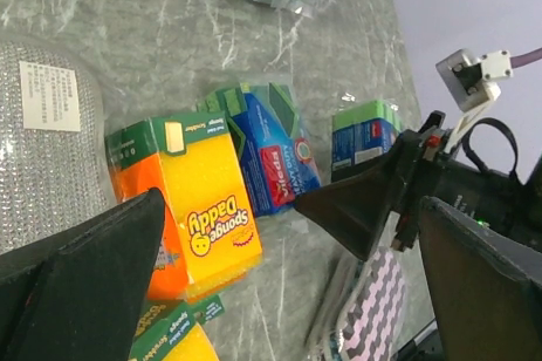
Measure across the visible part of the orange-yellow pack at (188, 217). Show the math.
Actual size: about 12.5 cm
Edge pixels: (158, 117), (211, 292)
Size in the image = sqrt((211 - 158)^2 + (292 - 117)^2) = 183 px
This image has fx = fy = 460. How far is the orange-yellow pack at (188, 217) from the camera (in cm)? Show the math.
Depth = focal length * actual size / size in the image = 460 * 12.5 / 183 = 31.4 cm
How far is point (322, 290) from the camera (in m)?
0.512
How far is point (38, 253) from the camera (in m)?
0.092
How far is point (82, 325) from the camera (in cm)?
9.7
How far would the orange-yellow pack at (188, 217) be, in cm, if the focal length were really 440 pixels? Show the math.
Depth = focal length * actual size / size in the image = 440 * 12.5 / 183 = 30.1 cm
